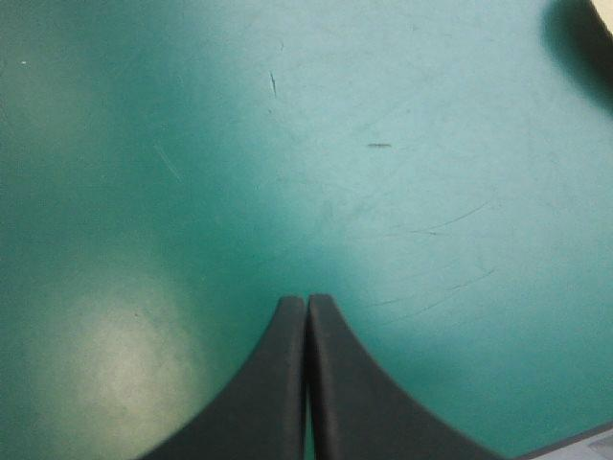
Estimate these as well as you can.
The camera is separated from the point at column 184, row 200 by 7 inches.
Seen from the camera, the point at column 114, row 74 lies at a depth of 8 inches.
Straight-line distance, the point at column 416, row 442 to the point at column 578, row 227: 6 inches.
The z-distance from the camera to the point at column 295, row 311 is 4 inches.
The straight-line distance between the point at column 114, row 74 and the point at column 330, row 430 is 7 inches.
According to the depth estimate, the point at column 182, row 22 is 8 inches from the camera.
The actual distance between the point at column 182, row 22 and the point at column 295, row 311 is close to 6 inches.
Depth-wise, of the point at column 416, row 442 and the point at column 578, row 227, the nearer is the point at column 416, row 442.
